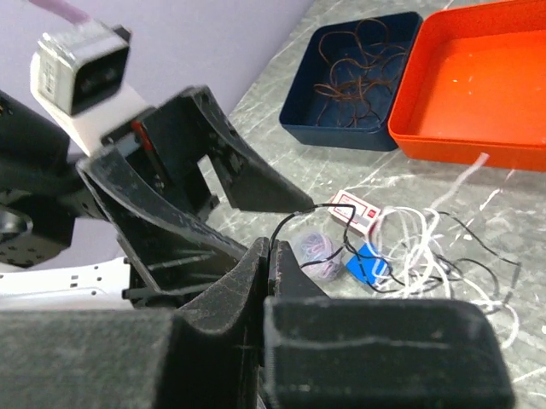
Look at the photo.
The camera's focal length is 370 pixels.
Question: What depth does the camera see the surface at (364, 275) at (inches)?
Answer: 17.3 inches

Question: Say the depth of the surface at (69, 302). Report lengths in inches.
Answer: 18.0 inches

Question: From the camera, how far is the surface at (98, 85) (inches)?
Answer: 8.6 inches

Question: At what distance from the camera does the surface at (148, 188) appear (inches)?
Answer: 8.5 inches

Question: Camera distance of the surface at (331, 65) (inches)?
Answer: 24.4 inches

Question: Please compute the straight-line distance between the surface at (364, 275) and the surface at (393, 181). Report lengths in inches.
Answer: 5.1 inches

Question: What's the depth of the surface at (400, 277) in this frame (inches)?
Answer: 16.9 inches

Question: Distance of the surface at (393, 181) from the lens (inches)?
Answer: 18.8 inches

